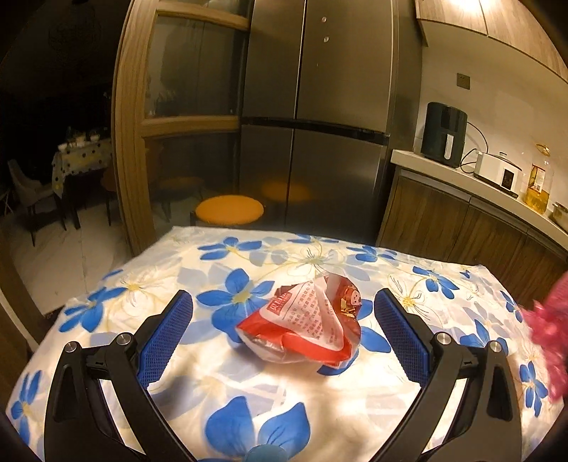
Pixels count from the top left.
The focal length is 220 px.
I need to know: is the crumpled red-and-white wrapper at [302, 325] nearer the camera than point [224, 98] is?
Yes
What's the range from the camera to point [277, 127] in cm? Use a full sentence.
The distance from the camera to point [277, 127] is 85.3 centimetres.
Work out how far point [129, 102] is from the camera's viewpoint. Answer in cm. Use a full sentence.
From the viewpoint of this photo, point [129, 102] is 58.5 centimetres away.
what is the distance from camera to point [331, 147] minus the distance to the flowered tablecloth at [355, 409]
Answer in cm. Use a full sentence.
The offset in depth of point [331, 147] relative to the flowered tablecloth at [355, 409] is 60.3 centimetres.
